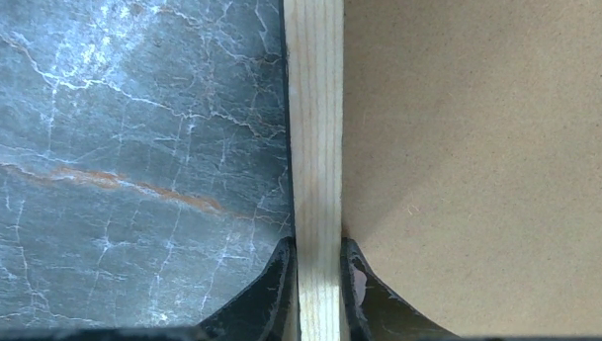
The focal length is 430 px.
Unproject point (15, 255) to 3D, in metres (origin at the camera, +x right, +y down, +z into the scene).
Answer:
(-0.097, 0.029, 0.148)

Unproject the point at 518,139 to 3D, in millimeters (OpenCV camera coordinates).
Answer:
(77, -11, 148)

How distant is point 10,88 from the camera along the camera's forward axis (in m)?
0.125

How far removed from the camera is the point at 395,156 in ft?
0.481

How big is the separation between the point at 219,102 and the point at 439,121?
72 millimetres

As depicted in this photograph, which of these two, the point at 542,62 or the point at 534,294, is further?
the point at 534,294

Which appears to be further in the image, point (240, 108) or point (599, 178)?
point (599, 178)

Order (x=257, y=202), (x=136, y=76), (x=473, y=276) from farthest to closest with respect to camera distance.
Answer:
1. (x=473, y=276)
2. (x=257, y=202)
3. (x=136, y=76)

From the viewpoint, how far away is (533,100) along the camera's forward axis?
14.2 cm

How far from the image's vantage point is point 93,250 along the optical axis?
150 mm

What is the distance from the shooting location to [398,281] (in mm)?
170

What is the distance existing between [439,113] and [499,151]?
0.096 ft

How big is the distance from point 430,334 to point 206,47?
3.82 inches

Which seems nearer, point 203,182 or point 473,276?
point 203,182

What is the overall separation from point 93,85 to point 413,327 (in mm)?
109

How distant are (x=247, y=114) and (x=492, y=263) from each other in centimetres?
11.7

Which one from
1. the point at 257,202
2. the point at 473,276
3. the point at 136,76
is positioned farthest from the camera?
the point at 473,276

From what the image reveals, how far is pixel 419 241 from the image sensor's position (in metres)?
0.163

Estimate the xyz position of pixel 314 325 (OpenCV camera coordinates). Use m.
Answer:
(0.006, 0.062, 0.167)

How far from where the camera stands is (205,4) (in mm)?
121

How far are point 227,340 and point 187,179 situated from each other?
8.1 centimetres

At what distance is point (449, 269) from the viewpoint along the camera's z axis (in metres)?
0.171

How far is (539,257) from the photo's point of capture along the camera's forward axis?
173mm
